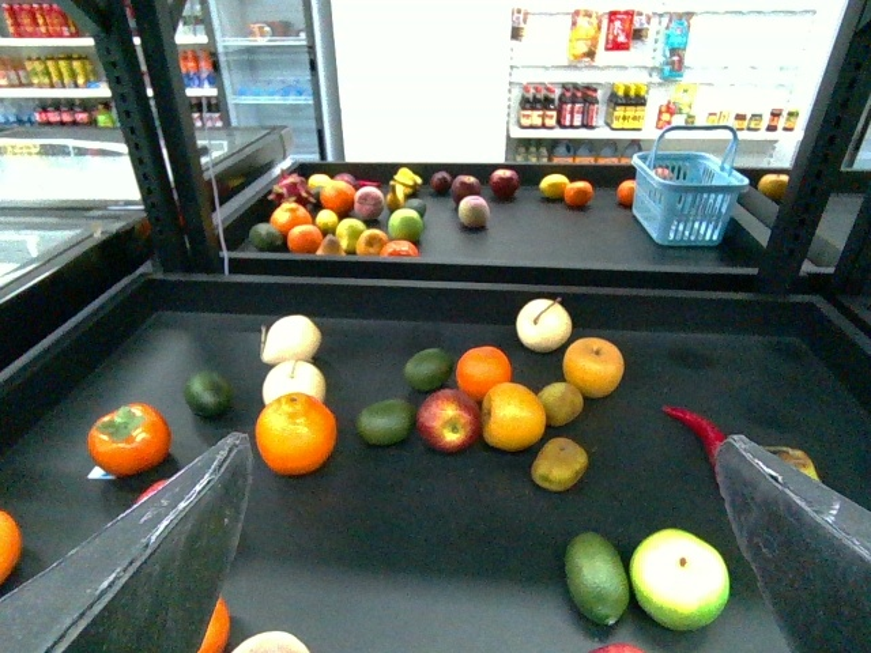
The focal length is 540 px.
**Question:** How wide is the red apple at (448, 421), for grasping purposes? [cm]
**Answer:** 7.9 cm

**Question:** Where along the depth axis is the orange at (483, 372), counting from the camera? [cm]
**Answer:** 73.8 cm

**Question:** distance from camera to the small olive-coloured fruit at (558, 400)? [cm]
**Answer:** 72.9 cm

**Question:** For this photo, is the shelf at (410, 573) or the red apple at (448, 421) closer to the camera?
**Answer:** The shelf

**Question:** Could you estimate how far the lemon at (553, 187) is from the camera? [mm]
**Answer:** 1621 mm

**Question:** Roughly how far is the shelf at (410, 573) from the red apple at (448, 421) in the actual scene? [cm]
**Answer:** 18.2 cm

